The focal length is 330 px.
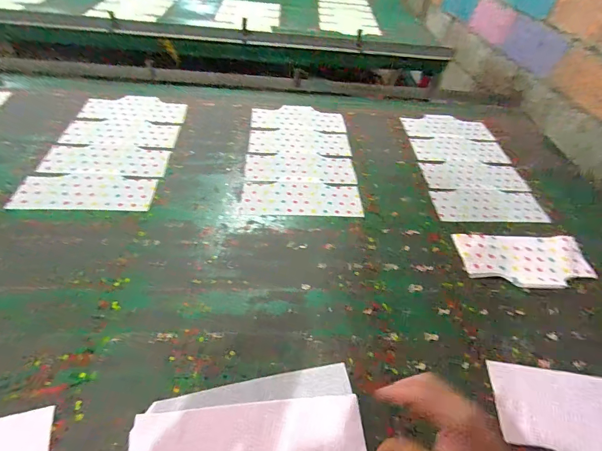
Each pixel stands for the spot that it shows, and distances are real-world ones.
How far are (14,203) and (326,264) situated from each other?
69.2 centimetres

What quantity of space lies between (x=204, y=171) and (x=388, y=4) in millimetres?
1941

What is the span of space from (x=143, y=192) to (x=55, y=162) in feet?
0.826

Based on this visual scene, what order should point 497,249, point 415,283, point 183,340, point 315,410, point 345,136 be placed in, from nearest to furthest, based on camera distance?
point 315,410 → point 183,340 → point 415,283 → point 497,249 → point 345,136

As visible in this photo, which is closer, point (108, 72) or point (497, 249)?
point (497, 249)

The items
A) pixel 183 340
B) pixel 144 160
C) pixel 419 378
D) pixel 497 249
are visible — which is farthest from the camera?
pixel 144 160

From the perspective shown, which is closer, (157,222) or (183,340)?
(183,340)

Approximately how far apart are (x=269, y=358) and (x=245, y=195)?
399 millimetres

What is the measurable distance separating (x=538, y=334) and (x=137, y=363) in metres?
0.727

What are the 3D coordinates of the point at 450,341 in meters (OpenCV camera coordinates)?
(0.274, 0.213, 0.611)

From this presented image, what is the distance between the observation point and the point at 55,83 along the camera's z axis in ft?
3.933

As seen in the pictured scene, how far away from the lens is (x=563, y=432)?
0.509m

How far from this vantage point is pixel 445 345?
23.87 inches

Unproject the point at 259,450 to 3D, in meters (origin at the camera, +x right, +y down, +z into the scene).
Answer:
(-0.057, 0.312, 0.461)

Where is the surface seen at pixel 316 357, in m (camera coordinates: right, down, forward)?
(0.026, 0.222, 0.560)

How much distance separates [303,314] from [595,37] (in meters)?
2.167

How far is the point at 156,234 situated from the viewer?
2.308 feet

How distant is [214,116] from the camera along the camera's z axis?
1.040m

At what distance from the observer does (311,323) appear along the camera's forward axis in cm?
59.8

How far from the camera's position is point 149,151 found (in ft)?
2.941

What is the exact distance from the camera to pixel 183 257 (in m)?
0.670

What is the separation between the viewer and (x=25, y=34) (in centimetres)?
112.1

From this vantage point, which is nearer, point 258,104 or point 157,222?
point 157,222
